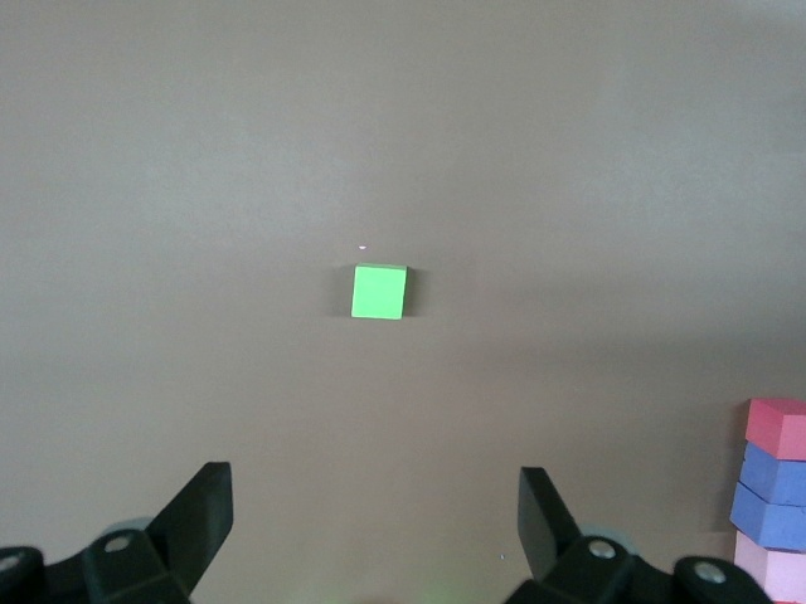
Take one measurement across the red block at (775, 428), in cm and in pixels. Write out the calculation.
True size ≈ 7.5 cm
Edges: (775, 399), (775, 458)
Apparent size = 458 − 399 = 59 px
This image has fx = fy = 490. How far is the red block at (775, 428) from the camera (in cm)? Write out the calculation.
Depth = focal length × true size / apparent size = 490 × 7.5 / 59 = 62.3 cm
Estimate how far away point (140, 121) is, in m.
0.603
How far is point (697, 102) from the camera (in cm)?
59.4
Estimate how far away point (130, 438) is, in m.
0.672
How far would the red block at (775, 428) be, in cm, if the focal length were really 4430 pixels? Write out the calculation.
Depth = focal length × true size / apparent size = 4430 × 7.5 / 59 = 563.1 cm
